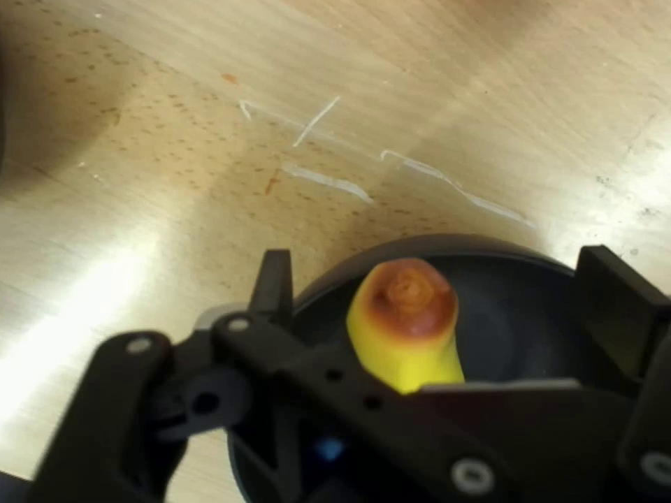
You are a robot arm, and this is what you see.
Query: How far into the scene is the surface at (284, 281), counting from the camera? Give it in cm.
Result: 13.7 cm
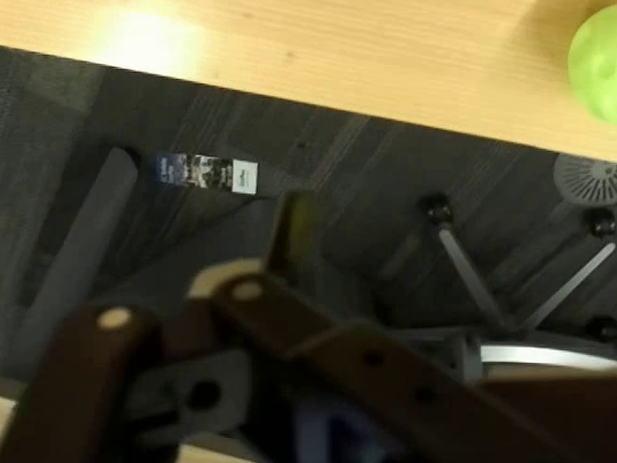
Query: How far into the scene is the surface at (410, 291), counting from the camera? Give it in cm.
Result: 170.8 cm
